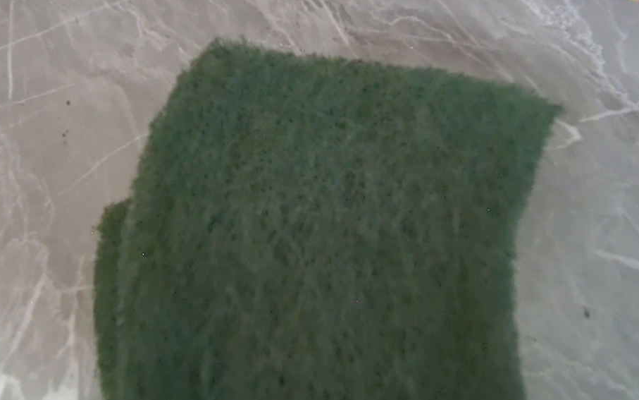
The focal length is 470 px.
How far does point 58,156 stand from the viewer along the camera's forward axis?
0.143 m

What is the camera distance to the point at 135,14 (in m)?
0.149

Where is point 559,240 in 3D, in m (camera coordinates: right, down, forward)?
(0.060, 0.009, 0.121)

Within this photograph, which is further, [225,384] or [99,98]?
[99,98]

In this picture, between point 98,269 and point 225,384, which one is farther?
point 98,269

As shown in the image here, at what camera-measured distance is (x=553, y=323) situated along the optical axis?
4.64 inches

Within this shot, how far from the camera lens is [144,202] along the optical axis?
8.1 centimetres

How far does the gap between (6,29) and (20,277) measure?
0.078m

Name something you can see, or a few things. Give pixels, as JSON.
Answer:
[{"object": "dark-green-on-yellow sponge", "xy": [323, 271]}]

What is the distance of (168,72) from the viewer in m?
0.144

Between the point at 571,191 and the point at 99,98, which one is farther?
the point at 99,98

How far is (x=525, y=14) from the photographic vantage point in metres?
0.133

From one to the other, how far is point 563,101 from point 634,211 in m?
0.031

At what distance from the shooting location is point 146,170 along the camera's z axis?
0.273 feet

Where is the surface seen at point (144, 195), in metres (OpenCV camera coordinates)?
(-0.030, -0.001, 0.082)

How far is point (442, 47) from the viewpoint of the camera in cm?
13.4

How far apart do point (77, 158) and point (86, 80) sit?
2.4cm
